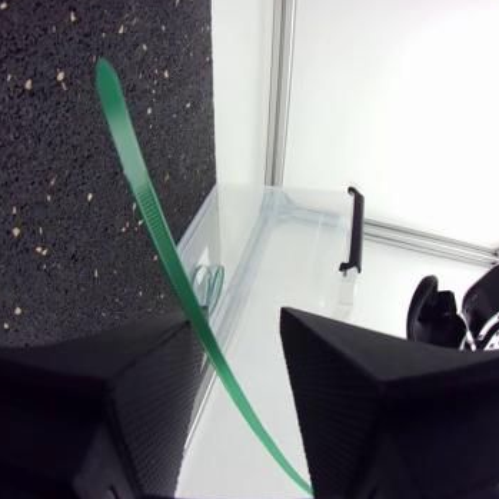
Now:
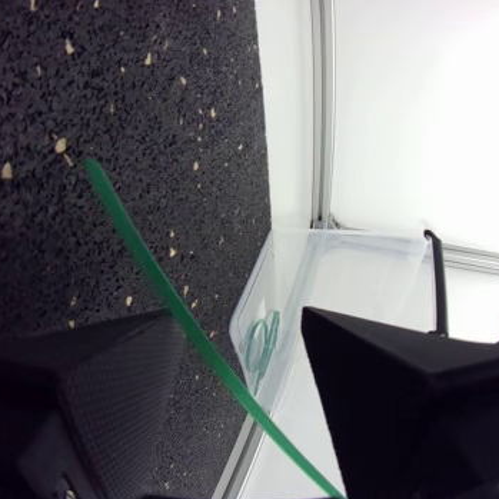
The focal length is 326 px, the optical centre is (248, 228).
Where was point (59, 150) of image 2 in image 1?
[59, 79]
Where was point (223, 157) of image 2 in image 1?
[173, 110]
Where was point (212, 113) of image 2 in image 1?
[165, 74]
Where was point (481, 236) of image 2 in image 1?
[428, 220]
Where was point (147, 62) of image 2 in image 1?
[120, 31]
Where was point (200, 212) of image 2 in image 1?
[150, 147]
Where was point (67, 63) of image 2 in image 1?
[70, 26]
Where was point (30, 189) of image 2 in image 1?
[39, 98]
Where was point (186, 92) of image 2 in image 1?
[146, 55]
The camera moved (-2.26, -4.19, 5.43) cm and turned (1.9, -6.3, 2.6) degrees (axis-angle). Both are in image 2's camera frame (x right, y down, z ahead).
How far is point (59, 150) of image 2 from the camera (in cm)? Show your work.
In image 1: (59, 79)
Lens distortion: too large to triangulate
Depth by eye ≈ 9.0 cm
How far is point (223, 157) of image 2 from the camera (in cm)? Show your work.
In image 1: (173, 110)
Lens distortion: too large to triangulate
Depth by eye ≈ 21.3 cm
